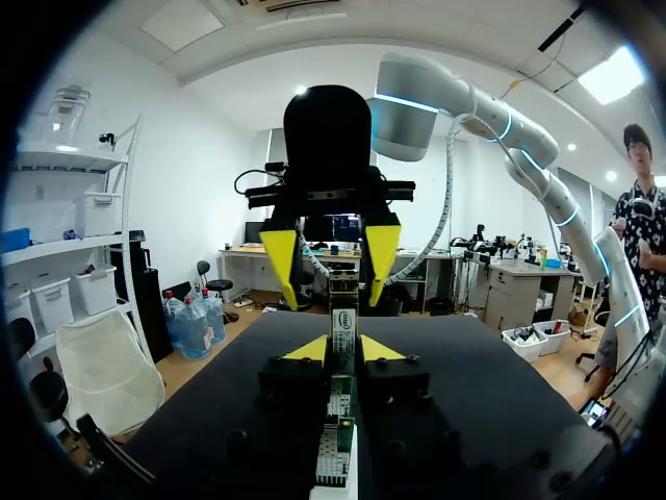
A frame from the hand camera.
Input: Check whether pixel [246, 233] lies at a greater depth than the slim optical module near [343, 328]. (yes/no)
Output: yes
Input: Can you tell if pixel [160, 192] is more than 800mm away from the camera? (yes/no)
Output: yes
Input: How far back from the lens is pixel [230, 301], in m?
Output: 2.701m
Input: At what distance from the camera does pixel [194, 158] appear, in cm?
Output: 187.8cm
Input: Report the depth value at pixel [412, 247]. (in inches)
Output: 111.0in
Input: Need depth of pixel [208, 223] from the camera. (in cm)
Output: 230.7cm
